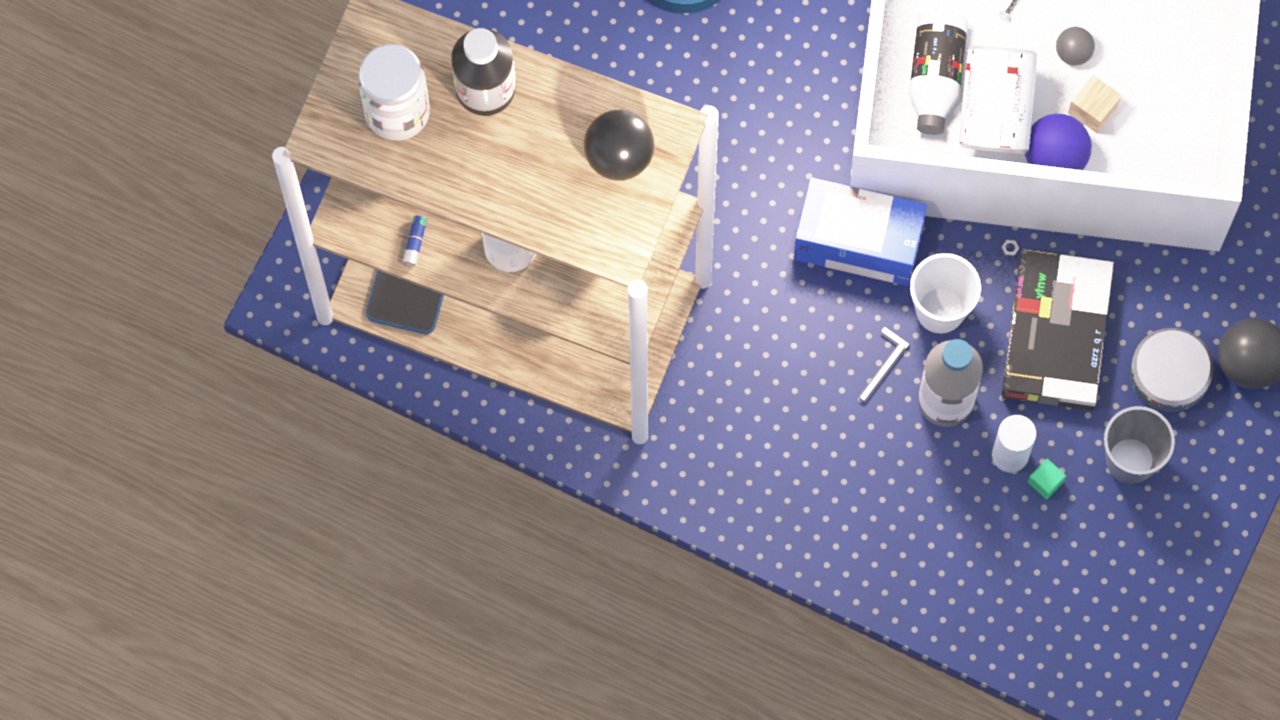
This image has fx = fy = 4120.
<question>So how far away from us is the battery at (414, 240) in this picture?</question>
<answer>411 cm</answer>
<question>So how far away from us is pixel (1178, 364) in this picture?</question>
<answer>433 cm</answer>
<question>So how far away from us is the hex key at (887, 363) in this picture?</question>
<answer>436 cm</answer>
